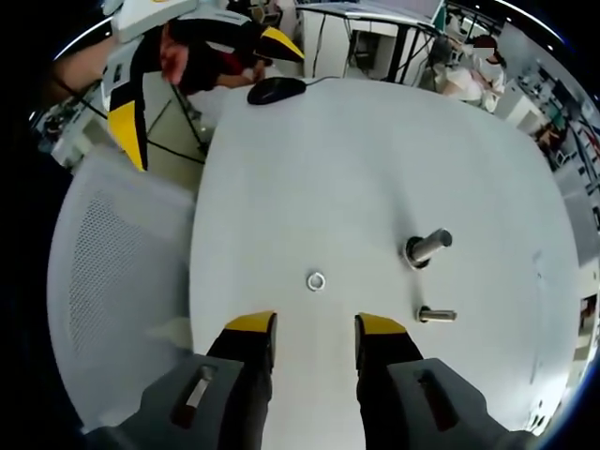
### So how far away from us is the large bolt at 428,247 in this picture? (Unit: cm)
about 15.4 centimeters

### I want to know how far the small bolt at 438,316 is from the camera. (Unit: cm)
about 14.0 centimeters

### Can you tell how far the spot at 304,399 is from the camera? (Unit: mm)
about 150 millimeters

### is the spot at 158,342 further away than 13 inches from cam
no

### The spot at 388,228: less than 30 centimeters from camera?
yes

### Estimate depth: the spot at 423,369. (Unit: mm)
about 48 millimeters

